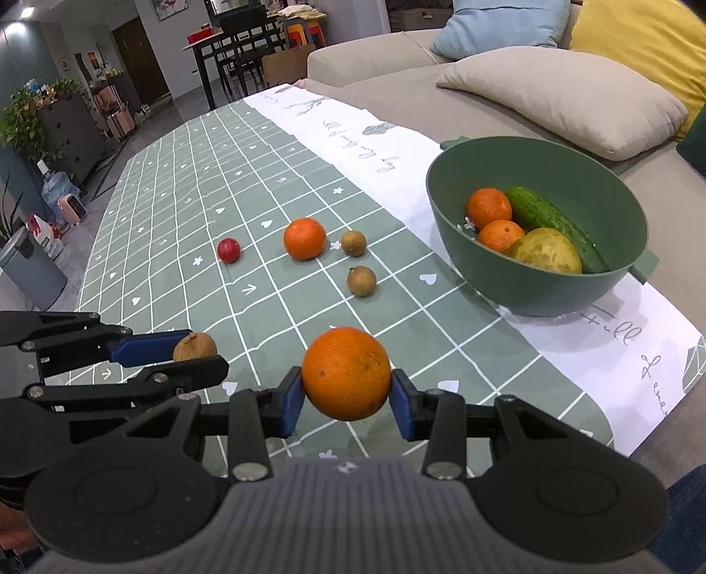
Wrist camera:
To carry the long dark green cucumber over to the small brown round fruit located at <197, 345>, should the arm head toward the left side of the frame? yes
Suppose someone at the camera is told the small brown round fruit located at <197, 345> is rightward of the long dark green cucumber. Were they told the truth? no
Would the orange located at <347, 373> need a longer hook than the long dark green cucumber to pull it in to the camera? no
Should the photographer's focus distance for the long dark green cucumber be set nearer or farther compared with that for the orange located at <347, 373>? farther
With image rows numbered from the top starting at zero, is the row number of the long dark green cucumber larger than that of the small brown round fruit located at <197, 345>? no
